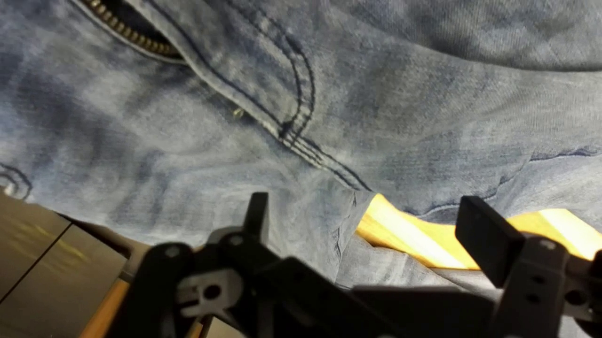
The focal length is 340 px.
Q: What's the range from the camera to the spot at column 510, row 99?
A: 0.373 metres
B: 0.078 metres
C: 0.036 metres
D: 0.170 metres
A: D: 0.170 metres
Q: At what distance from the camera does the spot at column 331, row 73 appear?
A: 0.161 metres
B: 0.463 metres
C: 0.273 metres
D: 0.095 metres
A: A: 0.161 metres
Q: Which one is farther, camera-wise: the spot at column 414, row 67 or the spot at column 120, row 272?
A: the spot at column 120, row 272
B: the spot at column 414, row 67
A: A: the spot at column 120, row 272
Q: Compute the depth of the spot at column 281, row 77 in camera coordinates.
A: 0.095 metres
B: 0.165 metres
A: B: 0.165 metres
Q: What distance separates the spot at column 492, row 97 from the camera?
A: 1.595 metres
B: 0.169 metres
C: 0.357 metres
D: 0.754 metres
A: B: 0.169 metres
